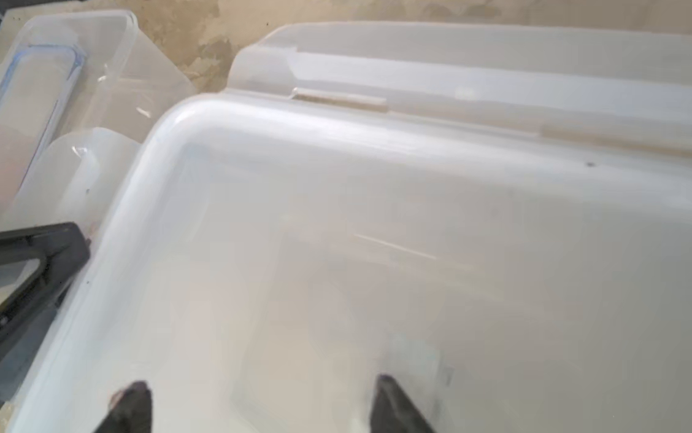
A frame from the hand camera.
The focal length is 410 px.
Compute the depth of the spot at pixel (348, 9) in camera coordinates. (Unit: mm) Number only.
304

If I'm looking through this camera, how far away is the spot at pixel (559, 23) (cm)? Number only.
25.4

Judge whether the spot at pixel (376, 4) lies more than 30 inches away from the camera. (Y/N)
N

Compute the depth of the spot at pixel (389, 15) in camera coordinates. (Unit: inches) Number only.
11.5

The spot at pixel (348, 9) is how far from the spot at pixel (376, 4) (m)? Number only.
0.021

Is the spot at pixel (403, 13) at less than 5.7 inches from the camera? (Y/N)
N

